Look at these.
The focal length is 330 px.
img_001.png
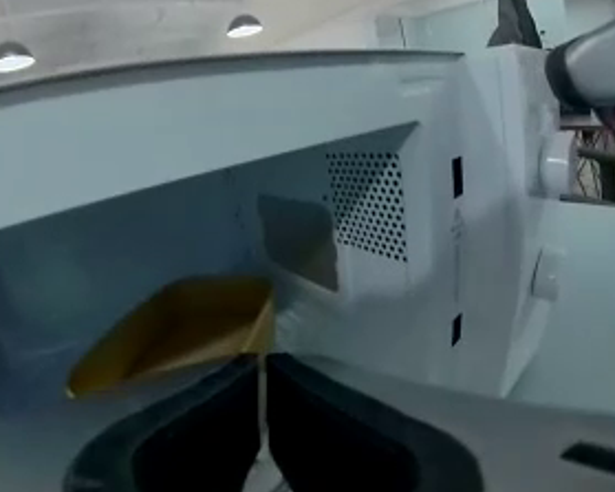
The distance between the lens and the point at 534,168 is 17.3cm.
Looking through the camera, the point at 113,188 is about 7.4cm away.
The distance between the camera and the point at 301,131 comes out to 10.6cm.
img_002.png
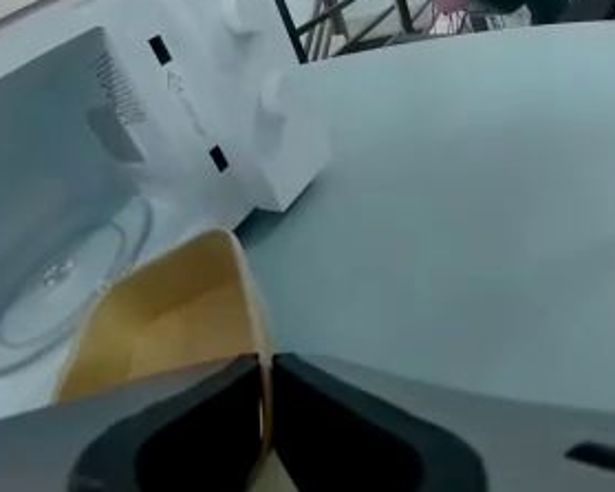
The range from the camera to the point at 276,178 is 29.0cm.
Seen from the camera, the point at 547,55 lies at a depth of 40.1cm.
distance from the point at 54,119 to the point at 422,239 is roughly 45.8cm
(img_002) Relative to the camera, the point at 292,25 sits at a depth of 103.0cm.
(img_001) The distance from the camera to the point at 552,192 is 18.8cm.
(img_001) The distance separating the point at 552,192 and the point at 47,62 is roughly 630.1cm.
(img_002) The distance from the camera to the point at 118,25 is 17.8cm.
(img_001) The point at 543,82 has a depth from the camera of 17.0cm.
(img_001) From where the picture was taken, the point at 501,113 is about 15.8cm away.
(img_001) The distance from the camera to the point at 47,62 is 382.3cm.
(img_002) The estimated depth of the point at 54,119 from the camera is 34.1cm.
